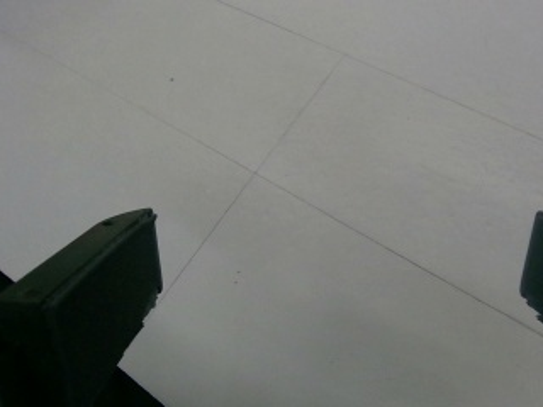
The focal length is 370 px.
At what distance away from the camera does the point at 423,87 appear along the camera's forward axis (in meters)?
0.201

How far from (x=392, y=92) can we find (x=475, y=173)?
2.53 inches

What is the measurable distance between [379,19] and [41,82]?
0.214m

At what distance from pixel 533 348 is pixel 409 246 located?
66 mm

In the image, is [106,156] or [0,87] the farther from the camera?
[0,87]

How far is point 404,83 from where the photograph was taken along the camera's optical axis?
20.4cm

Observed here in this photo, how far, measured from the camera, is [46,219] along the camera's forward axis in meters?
0.203

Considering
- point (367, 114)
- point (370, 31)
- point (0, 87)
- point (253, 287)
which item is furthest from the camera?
point (0, 87)

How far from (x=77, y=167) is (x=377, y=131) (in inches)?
6.54

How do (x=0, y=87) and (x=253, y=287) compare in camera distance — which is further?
(x=0, y=87)

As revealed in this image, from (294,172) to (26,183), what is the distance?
0.147 meters

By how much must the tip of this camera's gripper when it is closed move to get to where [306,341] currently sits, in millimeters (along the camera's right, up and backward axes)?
(-4, -54, -50)

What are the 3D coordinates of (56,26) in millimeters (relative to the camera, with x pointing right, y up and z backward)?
(-143, 119, -259)

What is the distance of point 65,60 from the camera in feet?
0.805

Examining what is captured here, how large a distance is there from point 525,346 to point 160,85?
23.3 cm

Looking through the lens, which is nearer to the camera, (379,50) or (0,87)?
(379,50)

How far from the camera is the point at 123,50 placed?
0.243m

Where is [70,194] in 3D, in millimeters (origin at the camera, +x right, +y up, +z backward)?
(-107, 5, -207)

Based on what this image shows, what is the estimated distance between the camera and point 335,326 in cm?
16.2

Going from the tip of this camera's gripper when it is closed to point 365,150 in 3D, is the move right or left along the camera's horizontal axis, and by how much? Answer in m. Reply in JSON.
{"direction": "right", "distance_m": 0.031}

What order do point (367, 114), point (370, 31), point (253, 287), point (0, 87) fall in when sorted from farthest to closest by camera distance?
point (0, 87) > point (370, 31) > point (367, 114) > point (253, 287)

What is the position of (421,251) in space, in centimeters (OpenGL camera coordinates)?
(7.1, -2.3, -16.8)

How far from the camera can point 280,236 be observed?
18.1 cm

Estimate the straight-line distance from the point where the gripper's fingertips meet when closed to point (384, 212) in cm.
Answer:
7.6

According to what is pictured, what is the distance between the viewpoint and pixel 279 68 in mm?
220

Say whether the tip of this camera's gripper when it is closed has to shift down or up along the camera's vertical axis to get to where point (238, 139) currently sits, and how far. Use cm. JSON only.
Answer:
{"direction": "up", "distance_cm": 4.1}

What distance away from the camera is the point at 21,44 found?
256 millimetres
